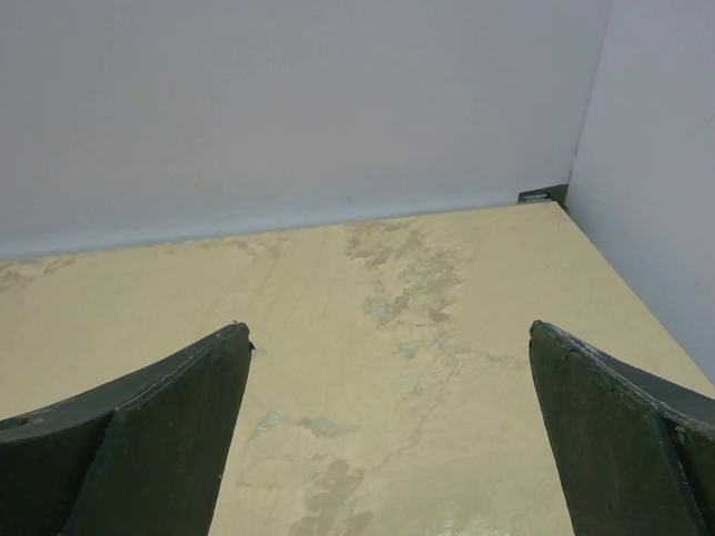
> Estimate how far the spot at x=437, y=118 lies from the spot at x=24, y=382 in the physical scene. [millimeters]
445
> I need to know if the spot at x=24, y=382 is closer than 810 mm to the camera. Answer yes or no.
Yes
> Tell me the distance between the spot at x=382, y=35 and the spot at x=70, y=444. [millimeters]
474
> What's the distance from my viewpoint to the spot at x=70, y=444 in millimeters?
70
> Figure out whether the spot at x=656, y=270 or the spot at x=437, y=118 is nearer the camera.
spot at x=656, y=270
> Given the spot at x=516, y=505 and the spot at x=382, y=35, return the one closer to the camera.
spot at x=516, y=505
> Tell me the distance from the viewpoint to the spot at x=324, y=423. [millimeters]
337
